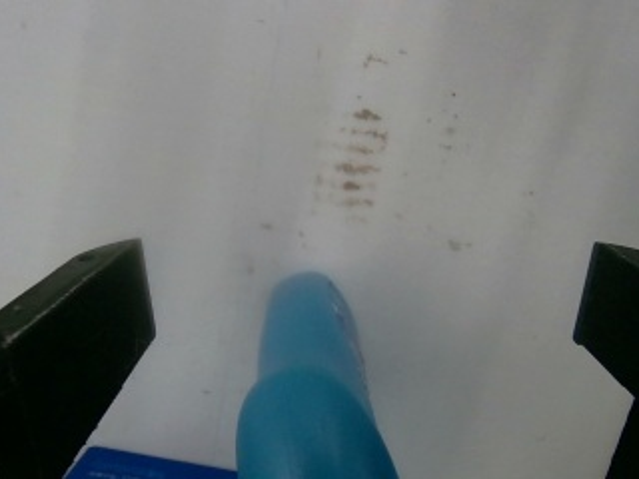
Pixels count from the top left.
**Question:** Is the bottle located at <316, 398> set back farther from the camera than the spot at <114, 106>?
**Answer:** no

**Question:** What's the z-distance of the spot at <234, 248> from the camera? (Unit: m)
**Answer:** 0.285

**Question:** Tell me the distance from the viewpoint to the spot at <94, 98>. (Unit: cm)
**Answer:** 26.5

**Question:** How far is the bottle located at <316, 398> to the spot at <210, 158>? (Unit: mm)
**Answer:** 181

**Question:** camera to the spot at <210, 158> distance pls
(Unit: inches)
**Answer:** 10.8

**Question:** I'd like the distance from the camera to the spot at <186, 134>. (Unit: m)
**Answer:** 0.271

